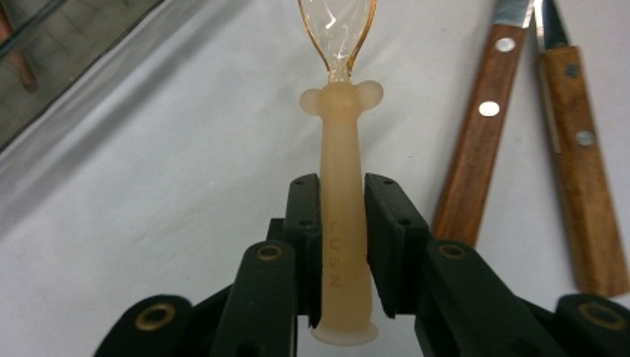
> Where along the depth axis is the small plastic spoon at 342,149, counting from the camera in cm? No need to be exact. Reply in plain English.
The small plastic spoon at 342,149 sits about 9 cm away.
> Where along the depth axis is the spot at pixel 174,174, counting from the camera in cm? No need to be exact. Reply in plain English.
The spot at pixel 174,174 sits about 13 cm away.
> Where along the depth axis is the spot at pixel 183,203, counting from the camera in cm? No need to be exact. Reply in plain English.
The spot at pixel 183,203 sits about 13 cm away.
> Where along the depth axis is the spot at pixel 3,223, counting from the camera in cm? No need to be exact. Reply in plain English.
The spot at pixel 3,223 sits about 12 cm away.
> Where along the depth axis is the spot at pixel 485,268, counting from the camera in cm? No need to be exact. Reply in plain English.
The spot at pixel 485,268 sits about 6 cm away.
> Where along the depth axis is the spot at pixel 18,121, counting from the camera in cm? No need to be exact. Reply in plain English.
The spot at pixel 18,121 sits about 12 cm away.
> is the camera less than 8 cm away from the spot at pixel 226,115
Nope.
